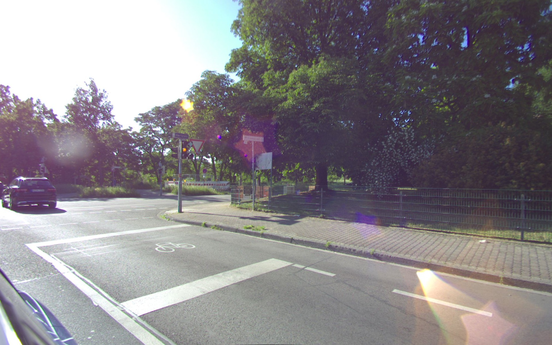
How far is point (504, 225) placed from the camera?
6.79 meters

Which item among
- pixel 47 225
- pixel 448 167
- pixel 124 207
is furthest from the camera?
pixel 124 207

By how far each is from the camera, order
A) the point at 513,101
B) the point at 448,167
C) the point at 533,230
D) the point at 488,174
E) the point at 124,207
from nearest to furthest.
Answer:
1. the point at 533,230
2. the point at 488,174
3. the point at 448,167
4. the point at 513,101
5. the point at 124,207

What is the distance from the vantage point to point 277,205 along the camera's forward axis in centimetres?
1093

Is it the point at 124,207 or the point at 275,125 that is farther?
the point at 275,125

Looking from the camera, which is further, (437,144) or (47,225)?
(437,144)

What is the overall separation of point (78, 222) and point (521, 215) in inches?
475

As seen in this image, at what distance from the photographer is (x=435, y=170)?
9.24m

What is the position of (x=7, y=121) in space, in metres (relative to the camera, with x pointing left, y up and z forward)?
(29.80, 5.52, 32.28)

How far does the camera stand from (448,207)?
8708 mm

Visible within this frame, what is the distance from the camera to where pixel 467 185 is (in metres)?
8.63

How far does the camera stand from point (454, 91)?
448 inches

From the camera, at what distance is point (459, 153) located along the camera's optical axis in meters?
9.63

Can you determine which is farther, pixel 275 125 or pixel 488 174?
pixel 275 125

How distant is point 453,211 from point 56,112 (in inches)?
1730

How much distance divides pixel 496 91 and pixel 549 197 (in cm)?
442

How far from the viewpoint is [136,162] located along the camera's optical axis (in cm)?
4944

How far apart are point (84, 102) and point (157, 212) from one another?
132 feet

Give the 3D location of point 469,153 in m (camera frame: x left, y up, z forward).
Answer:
(-6.11, 0.54, 8.87)

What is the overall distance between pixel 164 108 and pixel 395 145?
4564 centimetres

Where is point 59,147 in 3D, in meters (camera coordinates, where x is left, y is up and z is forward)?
(29.61, 3.22, 40.06)

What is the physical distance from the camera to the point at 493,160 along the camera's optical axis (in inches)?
345

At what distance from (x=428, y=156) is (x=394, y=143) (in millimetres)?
2328
